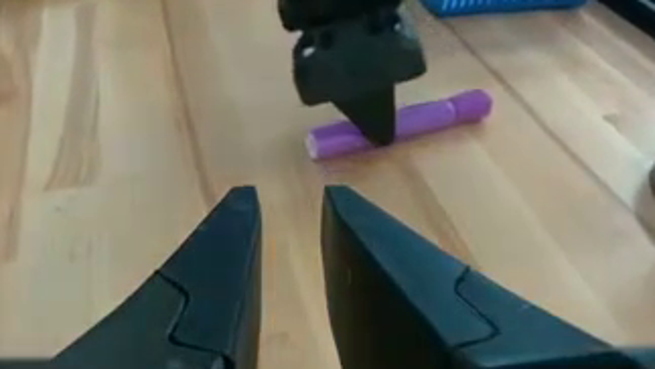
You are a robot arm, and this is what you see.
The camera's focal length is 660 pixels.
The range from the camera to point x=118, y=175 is 36.7 centimetres.
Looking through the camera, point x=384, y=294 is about 8.0 centimetres away.
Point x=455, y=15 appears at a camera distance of 53.0 centimetres.
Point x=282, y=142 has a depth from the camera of 39.8 centimetres.
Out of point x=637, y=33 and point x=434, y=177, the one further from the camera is point x=637, y=33.
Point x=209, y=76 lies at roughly 44.8 centimetres from the camera.
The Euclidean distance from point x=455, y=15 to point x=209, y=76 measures 20.8 centimetres.
